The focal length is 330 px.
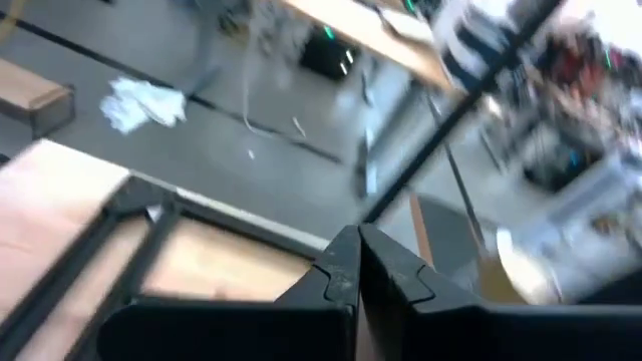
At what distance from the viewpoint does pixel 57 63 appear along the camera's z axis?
1.625 m

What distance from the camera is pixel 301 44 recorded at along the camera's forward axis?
9.826 ft

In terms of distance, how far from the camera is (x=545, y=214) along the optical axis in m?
2.041

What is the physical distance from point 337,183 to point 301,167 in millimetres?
235

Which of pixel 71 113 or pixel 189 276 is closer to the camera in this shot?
pixel 189 276

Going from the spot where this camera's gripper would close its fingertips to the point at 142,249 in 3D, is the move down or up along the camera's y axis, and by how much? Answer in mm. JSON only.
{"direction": "down", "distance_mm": 52}

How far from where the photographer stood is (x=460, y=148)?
3.135m

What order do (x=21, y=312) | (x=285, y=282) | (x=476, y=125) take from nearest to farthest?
(x=21, y=312)
(x=285, y=282)
(x=476, y=125)

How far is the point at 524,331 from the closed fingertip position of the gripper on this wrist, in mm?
76

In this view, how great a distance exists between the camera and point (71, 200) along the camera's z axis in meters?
0.355

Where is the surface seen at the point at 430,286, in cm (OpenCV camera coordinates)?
(2.1, 2.0, 6.4)

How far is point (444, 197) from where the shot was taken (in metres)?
2.349

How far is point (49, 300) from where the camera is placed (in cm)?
28.5

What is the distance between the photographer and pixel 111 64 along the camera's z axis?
1.811 meters

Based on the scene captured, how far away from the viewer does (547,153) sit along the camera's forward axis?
3.262 metres

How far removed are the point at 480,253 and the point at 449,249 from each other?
0.262 m

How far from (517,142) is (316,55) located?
2327mm

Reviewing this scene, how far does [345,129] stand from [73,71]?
166.9cm

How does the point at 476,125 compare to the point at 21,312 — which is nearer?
the point at 21,312

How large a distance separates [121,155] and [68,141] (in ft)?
0.665

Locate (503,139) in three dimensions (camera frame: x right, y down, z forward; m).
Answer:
(1.977, -0.477, 3.546)

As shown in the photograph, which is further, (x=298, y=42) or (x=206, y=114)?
(x=298, y=42)

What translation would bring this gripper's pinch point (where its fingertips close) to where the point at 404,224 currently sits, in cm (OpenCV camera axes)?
(47.0, 22.1, 180.2)

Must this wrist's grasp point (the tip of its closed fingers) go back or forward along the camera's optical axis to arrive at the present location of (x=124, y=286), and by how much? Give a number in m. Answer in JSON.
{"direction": "forward", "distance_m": 0.209}

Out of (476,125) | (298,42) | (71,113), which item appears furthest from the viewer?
(476,125)

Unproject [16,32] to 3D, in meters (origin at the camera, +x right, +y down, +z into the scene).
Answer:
(-1.577, -0.776, 1.661)

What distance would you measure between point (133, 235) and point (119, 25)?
7.684ft
